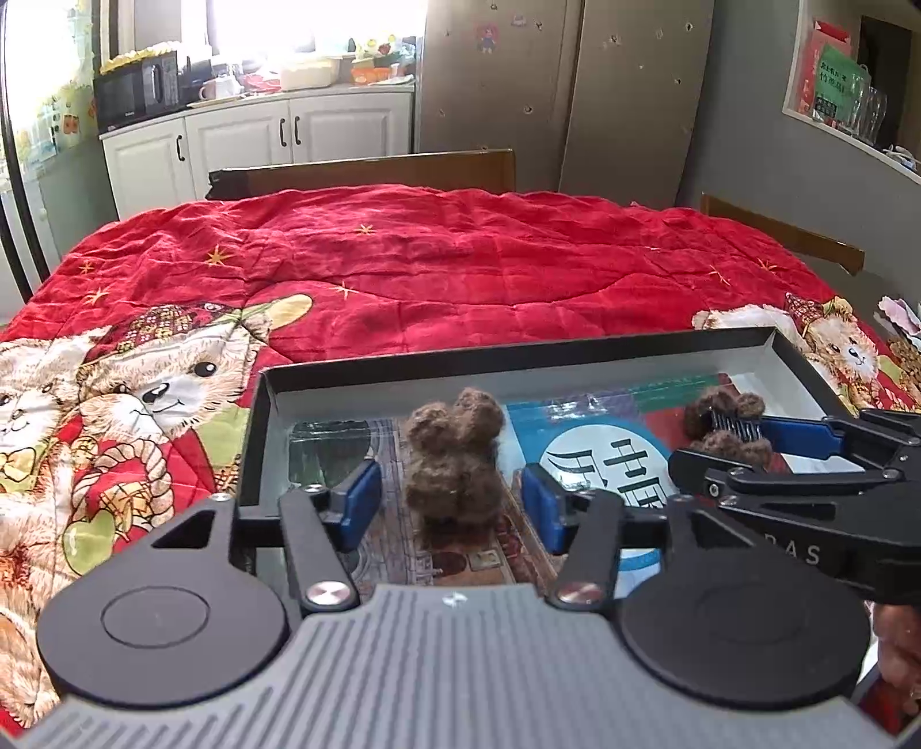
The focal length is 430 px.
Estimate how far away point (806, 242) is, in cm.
60.9
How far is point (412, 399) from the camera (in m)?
0.20
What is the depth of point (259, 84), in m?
1.30
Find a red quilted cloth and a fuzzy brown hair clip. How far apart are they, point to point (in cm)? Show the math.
Red quilted cloth: pixel (132, 360), depth ≈ 22.4 cm
Fuzzy brown hair clip: pixel (452, 477), depth ≈ 12.9 cm
Offset in the image plane ≈ 21.6 cm
Depth offset = 22.4 − 12.9 = 9.5 cm
Total distance = √(offset in the image plane² + depth offset²) = √(21.6² + 9.5²) = 23.6 cm
